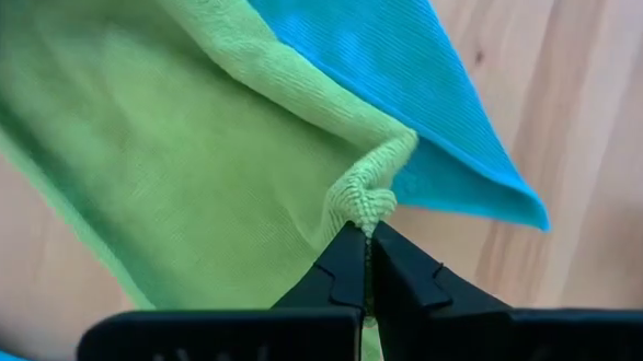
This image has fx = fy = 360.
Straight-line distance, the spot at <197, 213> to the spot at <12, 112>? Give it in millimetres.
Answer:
Straight line: 114mm.
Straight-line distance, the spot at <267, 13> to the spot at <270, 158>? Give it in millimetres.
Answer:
Straight line: 75mm.
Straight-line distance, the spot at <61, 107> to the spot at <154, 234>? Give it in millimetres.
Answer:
Straight line: 85mm.
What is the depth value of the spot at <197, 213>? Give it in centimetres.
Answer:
I'd say 19cm.
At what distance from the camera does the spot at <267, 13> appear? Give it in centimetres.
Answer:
About 18cm from the camera.
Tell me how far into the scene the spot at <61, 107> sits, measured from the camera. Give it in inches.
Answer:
The depth is 8in.
